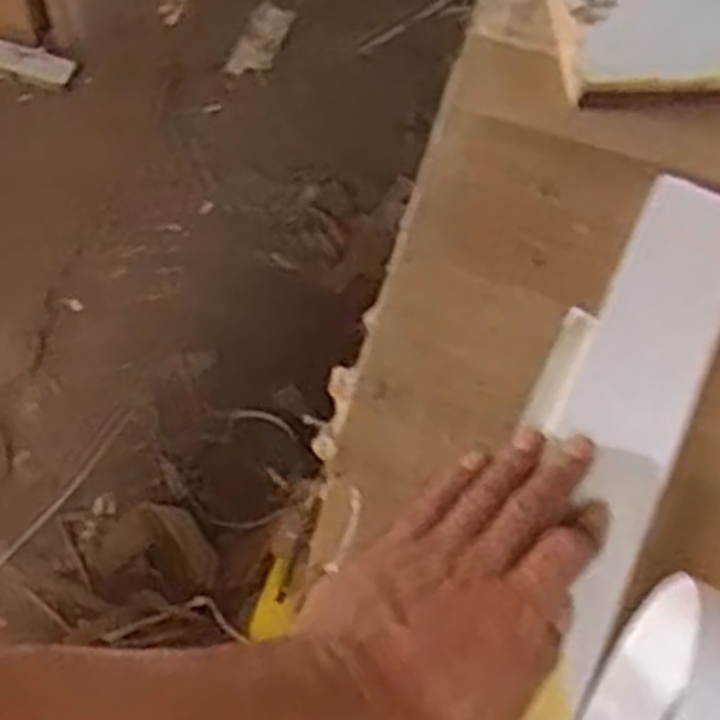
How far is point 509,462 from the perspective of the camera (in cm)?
46.0

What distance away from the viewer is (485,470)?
457mm

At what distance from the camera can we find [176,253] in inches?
57.77

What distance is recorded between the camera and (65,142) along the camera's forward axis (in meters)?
1.539

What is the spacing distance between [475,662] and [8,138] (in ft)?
4.352

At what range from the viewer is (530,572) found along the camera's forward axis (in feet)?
1.366

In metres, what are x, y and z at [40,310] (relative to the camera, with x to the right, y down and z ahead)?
(-0.427, -0.067, 1.376)

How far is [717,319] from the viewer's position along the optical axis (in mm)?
515

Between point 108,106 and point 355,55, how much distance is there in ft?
1.316

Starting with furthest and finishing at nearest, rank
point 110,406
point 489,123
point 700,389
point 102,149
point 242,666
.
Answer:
point 102,149 → point 110,406 → point 489,123 → point 700,389 → point 242,666

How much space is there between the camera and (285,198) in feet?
4.900

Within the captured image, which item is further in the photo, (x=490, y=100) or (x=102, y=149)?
(x=102, y=149)

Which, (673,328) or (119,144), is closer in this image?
(673,328)

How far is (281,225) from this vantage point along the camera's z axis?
1492mm

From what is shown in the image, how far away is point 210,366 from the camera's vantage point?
1.347 meters

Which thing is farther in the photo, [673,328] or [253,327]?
[253,327]

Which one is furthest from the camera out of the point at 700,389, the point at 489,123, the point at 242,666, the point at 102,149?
the point at 102,149

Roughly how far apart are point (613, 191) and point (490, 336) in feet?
0.350

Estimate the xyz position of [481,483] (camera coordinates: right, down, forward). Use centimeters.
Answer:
(4.9, 5.1, 45.0)

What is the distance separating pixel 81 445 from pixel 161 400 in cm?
11.5

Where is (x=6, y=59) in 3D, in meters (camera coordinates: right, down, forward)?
(-0.518, -0.443, 1.508)

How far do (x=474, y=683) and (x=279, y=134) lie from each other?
1354 millimetres

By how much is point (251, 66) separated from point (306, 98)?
98mm
